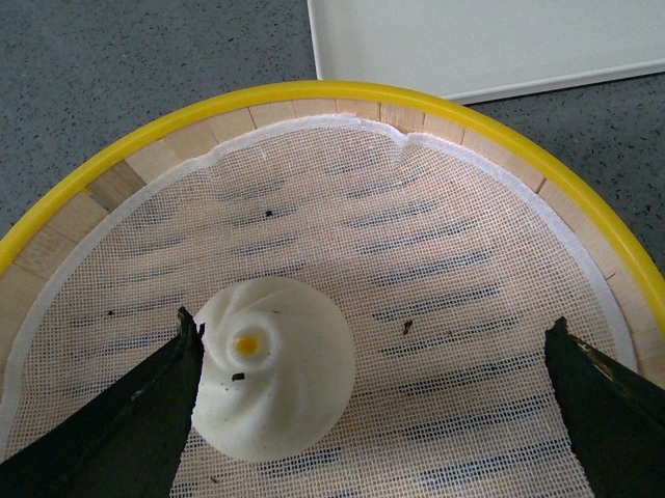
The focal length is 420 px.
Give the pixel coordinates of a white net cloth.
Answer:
[416,250]

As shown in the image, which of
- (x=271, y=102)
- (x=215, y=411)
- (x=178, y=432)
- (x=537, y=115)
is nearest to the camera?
(x=178, y=432)

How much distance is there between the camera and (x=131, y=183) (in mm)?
162

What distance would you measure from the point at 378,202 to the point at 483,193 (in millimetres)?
40

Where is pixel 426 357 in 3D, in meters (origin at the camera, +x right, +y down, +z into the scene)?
(0.032, 0.035, 0.141)

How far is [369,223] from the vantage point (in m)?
0.17

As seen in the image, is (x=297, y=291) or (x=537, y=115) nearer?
(x=297, y=291)

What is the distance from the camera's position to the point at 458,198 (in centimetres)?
15.9

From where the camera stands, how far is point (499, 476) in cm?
12.4

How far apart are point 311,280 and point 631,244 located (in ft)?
0.34

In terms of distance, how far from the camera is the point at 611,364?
0.08 metres

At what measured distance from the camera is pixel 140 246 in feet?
0.55

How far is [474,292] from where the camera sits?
15.0 cm

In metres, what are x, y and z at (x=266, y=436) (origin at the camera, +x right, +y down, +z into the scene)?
(-0.018, 0.050, 0.113)

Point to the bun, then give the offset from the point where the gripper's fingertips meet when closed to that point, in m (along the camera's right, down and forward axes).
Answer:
(272, 367), offset (-0.025, 0.009, 0.011)

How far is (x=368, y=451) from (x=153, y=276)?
0.344 ft

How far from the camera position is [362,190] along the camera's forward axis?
17.1 centimetres

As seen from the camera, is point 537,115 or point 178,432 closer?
point 178,432

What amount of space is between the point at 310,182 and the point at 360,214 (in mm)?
26
